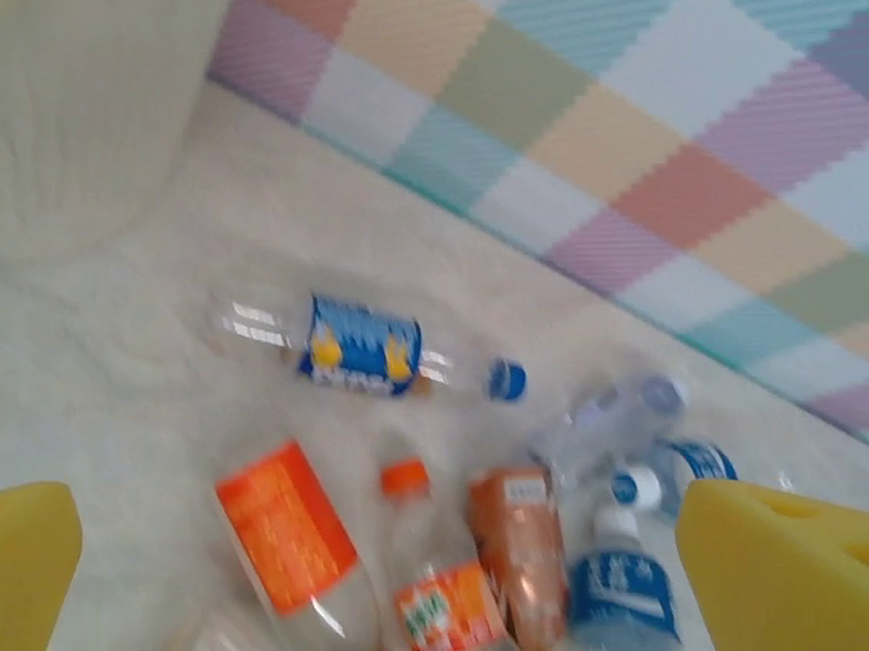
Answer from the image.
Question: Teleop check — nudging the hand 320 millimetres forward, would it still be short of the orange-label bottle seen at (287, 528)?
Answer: No

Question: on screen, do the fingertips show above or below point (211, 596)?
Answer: Above

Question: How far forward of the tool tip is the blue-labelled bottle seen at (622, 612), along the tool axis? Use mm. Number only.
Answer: 178

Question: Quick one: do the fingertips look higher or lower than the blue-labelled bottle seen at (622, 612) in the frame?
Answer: Higher

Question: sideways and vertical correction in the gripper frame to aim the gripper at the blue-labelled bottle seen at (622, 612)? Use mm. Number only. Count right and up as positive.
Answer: +158, -277

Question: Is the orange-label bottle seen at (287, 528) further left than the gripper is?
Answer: Yes

